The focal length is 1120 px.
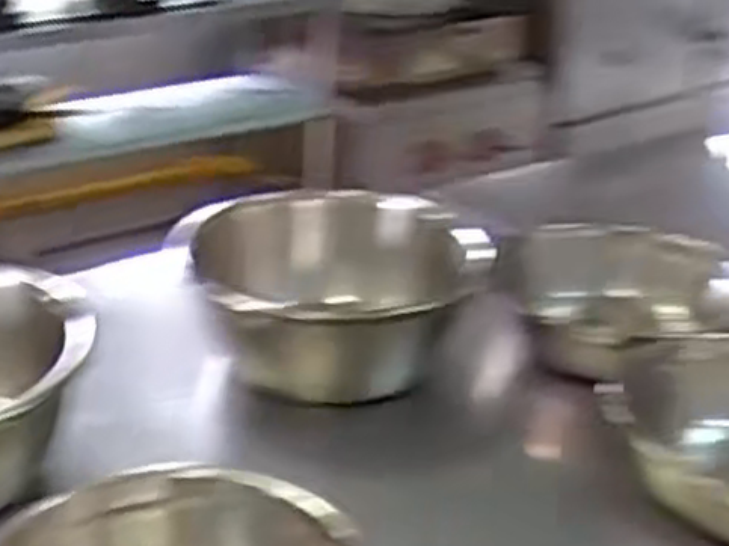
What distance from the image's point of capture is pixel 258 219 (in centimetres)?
118.9

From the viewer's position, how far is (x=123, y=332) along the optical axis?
3.600 ft

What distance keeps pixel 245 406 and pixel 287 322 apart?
13.6cm

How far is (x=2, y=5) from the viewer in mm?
2606

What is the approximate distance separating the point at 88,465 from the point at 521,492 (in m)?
0.407

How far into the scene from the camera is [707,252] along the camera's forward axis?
126.6 cm

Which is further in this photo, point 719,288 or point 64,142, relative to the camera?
point 64,142

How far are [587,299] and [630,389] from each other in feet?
0.724

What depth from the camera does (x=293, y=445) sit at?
108.0 centimetres

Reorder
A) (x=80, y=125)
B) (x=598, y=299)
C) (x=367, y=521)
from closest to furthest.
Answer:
(x=367, y=521) → (x=598, y=299) → (x=80, y=125)

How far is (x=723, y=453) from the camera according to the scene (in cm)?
106.0

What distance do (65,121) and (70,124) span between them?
0.029 meters

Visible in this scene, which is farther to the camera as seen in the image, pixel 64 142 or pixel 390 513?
pixel 64 142

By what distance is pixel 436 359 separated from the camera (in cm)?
108.6

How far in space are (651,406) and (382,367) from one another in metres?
0.254

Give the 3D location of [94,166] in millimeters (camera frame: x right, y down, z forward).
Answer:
(-710, -280, 2880)

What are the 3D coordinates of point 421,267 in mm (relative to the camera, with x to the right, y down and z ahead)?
(55, -5, 1127)

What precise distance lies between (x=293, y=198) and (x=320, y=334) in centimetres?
27.7

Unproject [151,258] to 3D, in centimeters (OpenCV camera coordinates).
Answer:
(-26.2, -1.8, 135.5)

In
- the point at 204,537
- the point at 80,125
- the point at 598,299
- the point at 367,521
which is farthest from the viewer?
the point at 80,125

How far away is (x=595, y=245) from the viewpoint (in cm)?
125.6

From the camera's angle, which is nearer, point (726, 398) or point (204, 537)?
point (204, 537)

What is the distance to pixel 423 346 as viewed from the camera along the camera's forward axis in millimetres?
1043
